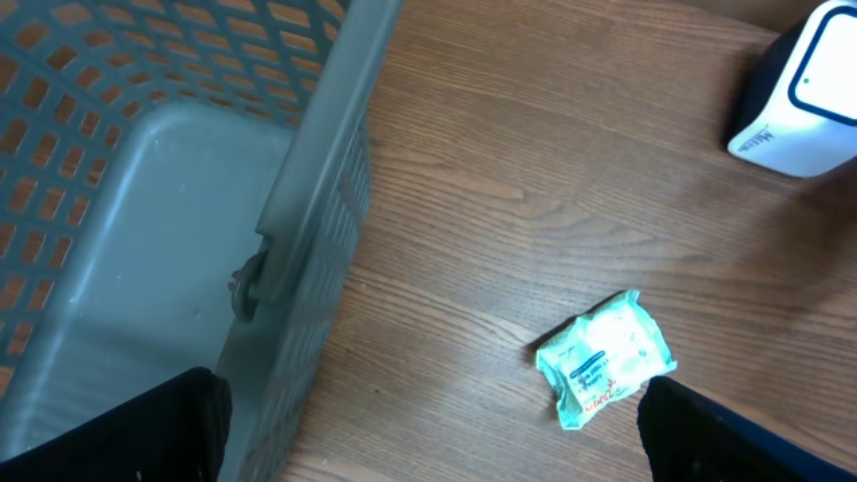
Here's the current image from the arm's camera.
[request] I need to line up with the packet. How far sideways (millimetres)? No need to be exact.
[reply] Right: 149 millimetres
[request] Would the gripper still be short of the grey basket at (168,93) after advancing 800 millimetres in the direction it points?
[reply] No
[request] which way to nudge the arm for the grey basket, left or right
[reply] Left
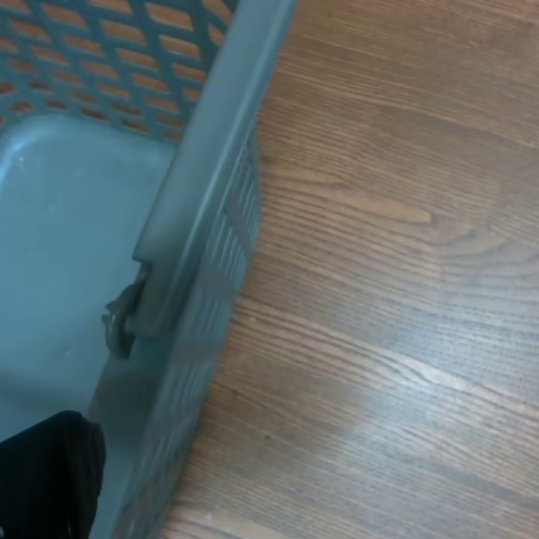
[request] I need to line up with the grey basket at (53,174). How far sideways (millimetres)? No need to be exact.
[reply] Left: 226 millimetres
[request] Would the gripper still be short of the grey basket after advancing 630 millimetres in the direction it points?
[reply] No
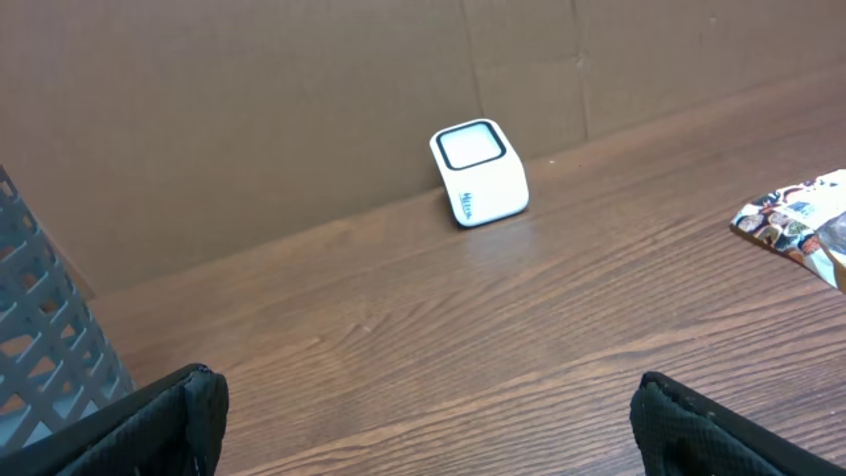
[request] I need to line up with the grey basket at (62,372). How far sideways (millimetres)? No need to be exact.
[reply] Left: 226 millimetres
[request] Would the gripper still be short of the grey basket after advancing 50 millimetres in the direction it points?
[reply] Yes
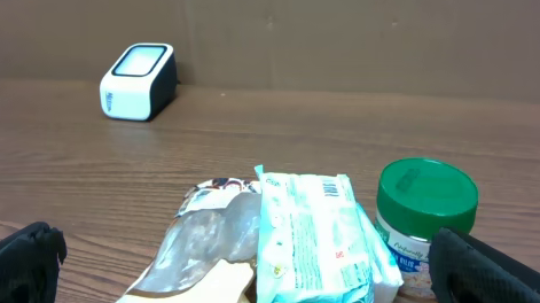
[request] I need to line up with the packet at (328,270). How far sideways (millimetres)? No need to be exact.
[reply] Right: 47 millimetres
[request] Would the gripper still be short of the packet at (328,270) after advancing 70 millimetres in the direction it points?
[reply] Yes
